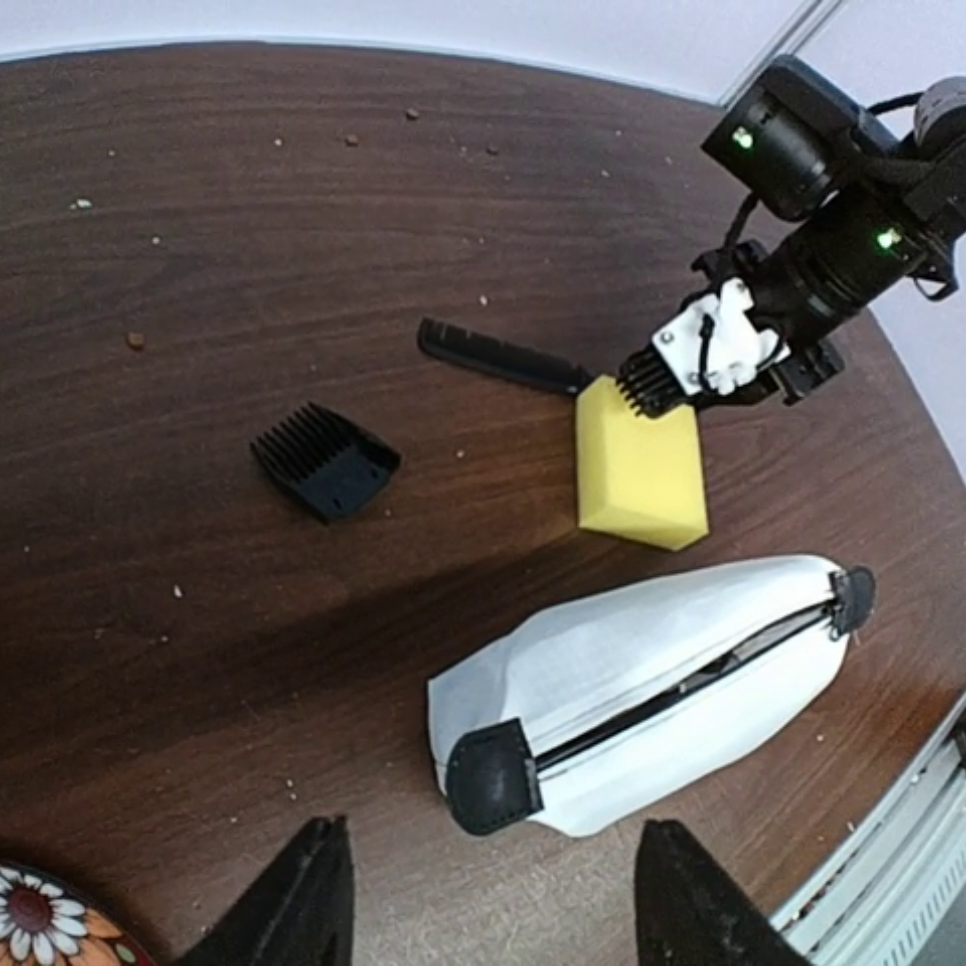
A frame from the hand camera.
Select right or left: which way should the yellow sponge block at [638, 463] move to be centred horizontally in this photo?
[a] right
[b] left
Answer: [b]
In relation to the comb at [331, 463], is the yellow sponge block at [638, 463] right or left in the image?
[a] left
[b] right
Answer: [b]
